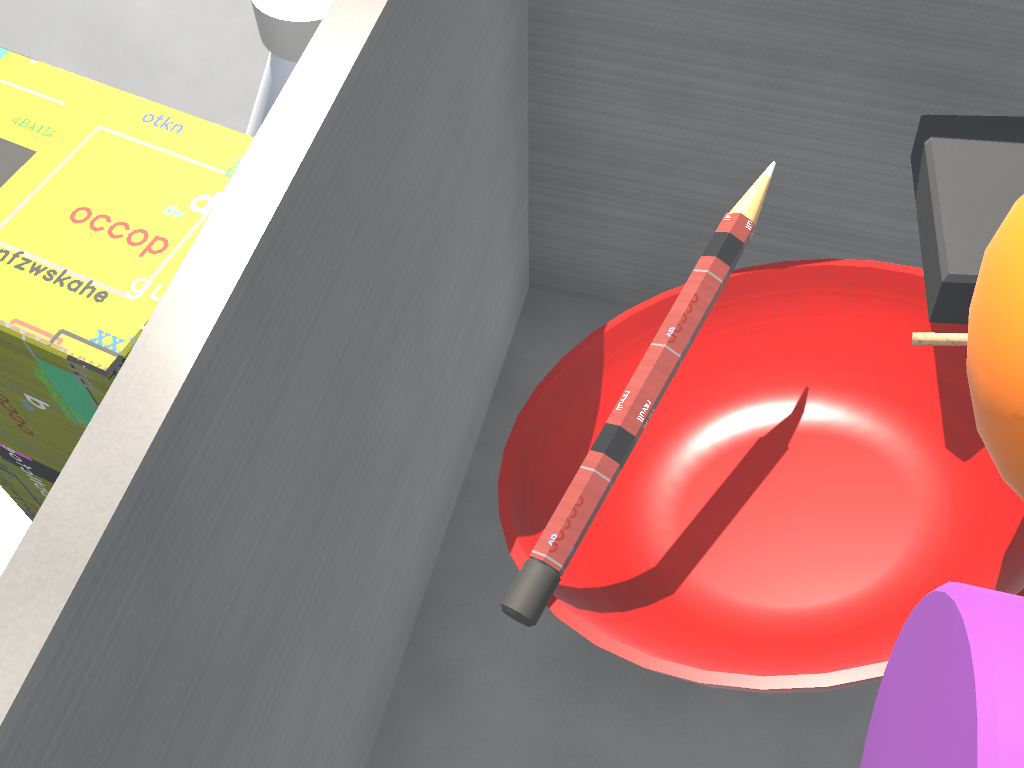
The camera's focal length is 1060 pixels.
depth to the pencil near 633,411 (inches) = 10.0
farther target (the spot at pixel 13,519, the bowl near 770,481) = spot at pixel 13,519
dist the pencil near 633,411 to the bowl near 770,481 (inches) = 2.3
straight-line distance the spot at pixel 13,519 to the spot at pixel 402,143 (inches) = 9.7
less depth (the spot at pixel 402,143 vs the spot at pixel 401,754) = spot at pixel 402,143
